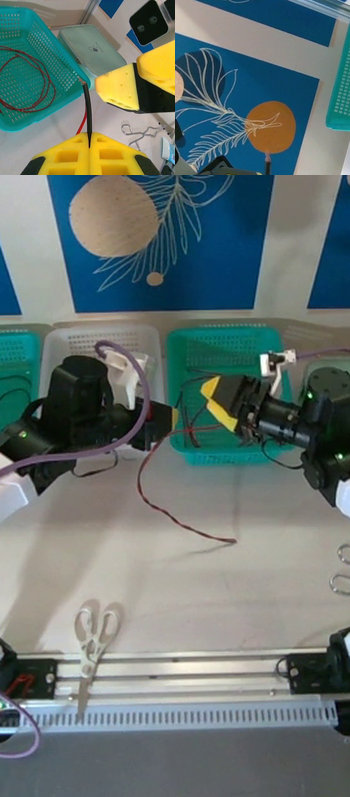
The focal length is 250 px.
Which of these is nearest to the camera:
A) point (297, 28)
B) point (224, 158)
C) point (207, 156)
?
point (224, 158)

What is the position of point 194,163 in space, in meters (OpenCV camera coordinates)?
(-0.197, 0.221, 0.740)

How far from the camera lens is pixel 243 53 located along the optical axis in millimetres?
779

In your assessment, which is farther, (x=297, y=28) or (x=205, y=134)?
(x=297, y=28)

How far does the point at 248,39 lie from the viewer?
2.573ft

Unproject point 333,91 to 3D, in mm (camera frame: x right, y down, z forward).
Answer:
(203, 12, 702)

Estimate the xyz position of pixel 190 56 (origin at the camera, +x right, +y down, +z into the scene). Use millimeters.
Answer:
(-207, -88, 763)

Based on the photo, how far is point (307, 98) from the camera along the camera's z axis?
78.8 cm

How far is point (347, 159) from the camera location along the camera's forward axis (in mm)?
711

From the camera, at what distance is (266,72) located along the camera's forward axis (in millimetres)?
782

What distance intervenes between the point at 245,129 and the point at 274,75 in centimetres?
18.8

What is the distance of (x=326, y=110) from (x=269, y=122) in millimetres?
190

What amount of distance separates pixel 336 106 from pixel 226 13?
16.87 inches

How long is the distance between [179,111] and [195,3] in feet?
1.042

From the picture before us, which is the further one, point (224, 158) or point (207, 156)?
point (207, 156)

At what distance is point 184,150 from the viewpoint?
742 millimetres

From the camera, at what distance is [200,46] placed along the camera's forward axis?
30.25 inches

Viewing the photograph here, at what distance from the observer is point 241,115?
76.4 cm

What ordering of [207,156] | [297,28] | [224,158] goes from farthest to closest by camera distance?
[297,28] > [207,156] > [224,158]

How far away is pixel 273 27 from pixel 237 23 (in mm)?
108

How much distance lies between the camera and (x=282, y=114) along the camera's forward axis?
776mm

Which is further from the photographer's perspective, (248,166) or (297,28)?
(297,28)

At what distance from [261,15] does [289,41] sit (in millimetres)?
113
